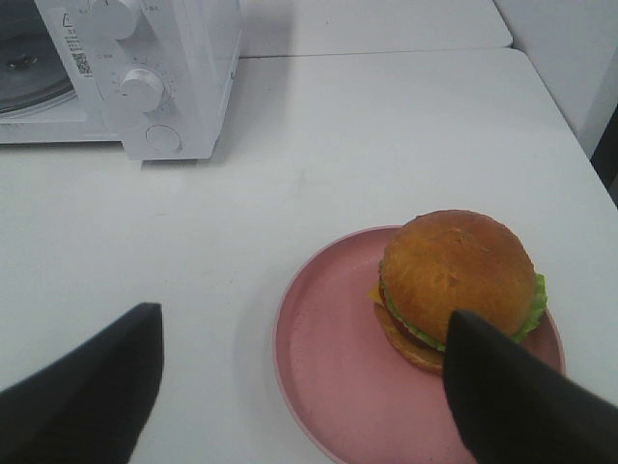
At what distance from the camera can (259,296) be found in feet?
1.34

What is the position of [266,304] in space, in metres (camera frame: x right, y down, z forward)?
(-0.036, 0.075, 0.402)

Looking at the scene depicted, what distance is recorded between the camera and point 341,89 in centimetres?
61.1

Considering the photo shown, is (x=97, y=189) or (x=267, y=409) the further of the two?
(x=97, y=189)

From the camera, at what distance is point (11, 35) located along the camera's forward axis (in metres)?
0.64

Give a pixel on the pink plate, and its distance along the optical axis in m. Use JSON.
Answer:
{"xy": [328, 387], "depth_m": 0.346}

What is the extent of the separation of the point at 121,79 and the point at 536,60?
1.636 feet

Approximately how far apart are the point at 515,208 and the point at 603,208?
0.08 meters

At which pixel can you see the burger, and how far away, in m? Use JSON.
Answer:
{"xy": [456, 290], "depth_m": 0.295}

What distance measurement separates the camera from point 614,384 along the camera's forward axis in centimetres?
34.3

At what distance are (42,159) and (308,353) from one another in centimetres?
39.4

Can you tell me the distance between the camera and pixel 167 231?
1.546 ft

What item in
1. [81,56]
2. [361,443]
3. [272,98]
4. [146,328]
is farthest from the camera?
[272,98]

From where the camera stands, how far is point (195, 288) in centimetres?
42.0

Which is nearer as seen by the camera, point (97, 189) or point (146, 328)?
point (146, 328)

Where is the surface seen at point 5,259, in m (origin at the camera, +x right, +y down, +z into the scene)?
(-0.288, 0.043, 0.462)

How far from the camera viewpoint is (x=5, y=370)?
1.267 feet

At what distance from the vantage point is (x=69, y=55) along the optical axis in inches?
17.27

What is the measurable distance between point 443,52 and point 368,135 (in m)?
0.20
